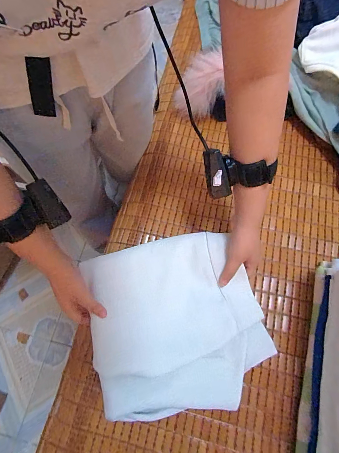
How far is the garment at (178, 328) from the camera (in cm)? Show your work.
Edge pixels: (93, 367), (273, 341)
Physical size: about 30.9 cm
Size in pixels = sqrt((273 - 93)^2 + (367 - 341)^2) = 182 px
Focal length: about 260 px
Distance from the camera = focal length * physical size / size in pixels = 260 * 30.9 / 182 = 44.1 cm
